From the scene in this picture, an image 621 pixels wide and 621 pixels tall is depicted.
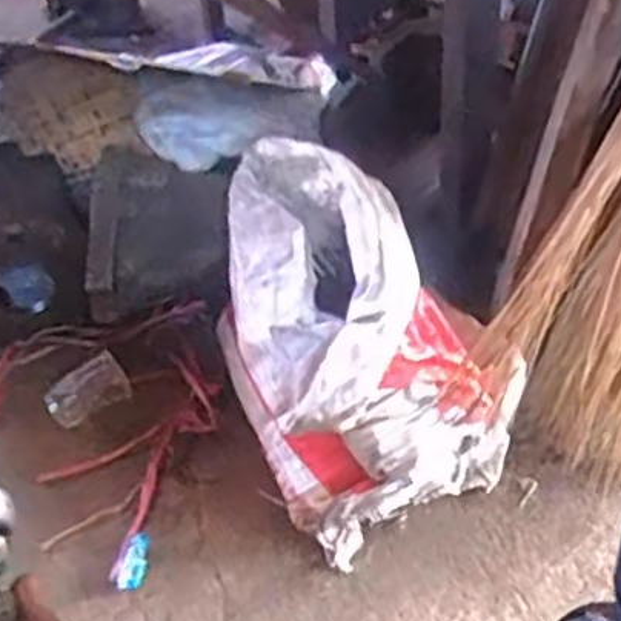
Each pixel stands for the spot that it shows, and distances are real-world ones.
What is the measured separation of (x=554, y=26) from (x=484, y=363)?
0.471 meters

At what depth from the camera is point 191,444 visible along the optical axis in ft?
3.189

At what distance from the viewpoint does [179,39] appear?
221.9 cm

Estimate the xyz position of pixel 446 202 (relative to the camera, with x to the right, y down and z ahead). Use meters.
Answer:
(0.193, -0.150, 1.220)

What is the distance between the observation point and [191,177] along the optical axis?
111.5 cm

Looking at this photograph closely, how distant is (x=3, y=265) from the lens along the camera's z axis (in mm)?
1087

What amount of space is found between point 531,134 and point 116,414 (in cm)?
61.8

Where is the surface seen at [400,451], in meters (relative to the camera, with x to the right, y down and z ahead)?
(0.087, 0.135, 0.820)

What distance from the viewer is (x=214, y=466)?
967mm

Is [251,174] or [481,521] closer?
[481,521]

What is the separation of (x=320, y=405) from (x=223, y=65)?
0.944 meters

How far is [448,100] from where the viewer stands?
1.114 metres

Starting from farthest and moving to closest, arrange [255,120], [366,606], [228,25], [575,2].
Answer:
[228,25], [255,120], [575,2], [366,606]

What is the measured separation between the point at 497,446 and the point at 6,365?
62.4 cm

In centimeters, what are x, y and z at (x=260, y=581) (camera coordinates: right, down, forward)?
(-4.7, 26.1, 82.9)

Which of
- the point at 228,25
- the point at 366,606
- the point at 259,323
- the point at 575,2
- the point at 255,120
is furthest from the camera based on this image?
the point at 228,25

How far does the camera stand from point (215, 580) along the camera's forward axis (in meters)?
0.833

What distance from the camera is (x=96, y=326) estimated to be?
1.142m

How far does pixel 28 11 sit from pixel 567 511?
197.9cm

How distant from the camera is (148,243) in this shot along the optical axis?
1.067m

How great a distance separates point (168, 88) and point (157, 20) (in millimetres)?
967

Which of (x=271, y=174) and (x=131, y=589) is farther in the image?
(x=271, y=174)
